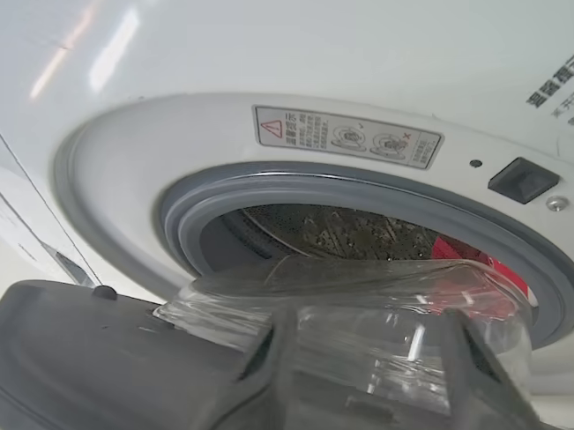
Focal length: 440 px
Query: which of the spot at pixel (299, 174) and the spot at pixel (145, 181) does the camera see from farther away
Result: spot at pixel (145, 181)
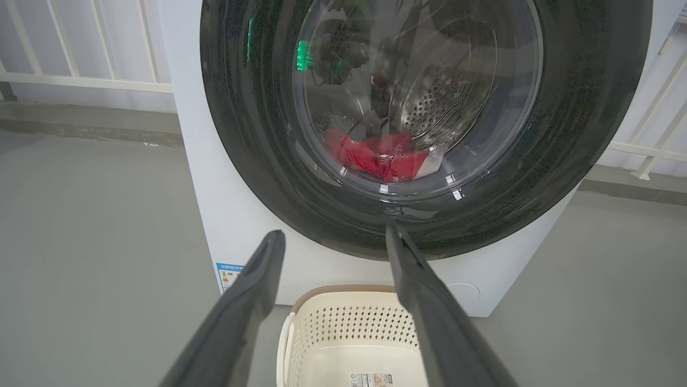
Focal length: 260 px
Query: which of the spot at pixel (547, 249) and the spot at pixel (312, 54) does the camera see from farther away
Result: spot at pixel (547, 249)
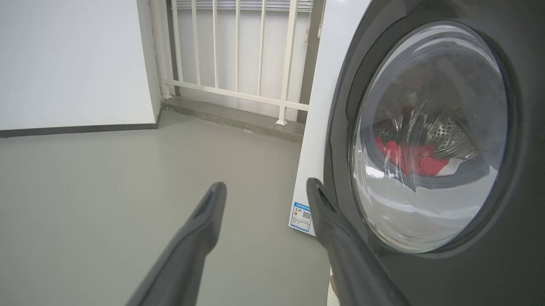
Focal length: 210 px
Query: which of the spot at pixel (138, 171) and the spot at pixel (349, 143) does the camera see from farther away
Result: spot at pixel (138, 171)
